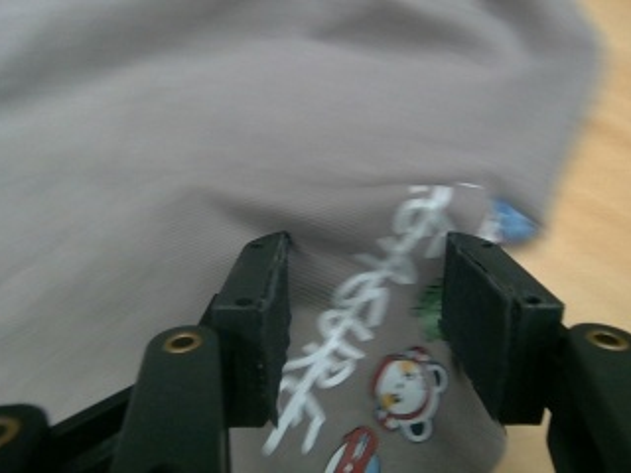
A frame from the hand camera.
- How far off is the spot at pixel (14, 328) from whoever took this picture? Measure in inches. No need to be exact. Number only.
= 4
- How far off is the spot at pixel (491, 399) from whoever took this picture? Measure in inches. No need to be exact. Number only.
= 3
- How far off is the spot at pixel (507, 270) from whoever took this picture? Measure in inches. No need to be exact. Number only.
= 3
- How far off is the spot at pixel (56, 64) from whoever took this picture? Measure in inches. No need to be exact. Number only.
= 5
